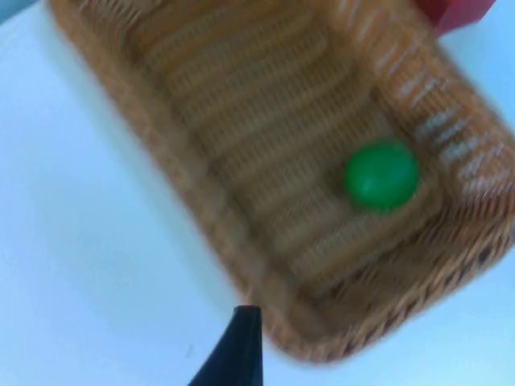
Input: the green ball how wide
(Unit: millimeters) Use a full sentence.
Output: The physical width of the green ball comes out to 52 mm.
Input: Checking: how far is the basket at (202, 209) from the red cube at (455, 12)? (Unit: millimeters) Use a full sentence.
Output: In the real scene, the basket and the red cube are separated by 225 mm, point to point.
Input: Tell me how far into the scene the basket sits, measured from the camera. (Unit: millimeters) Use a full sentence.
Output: The basket has a depth from the camera of 274 mm.
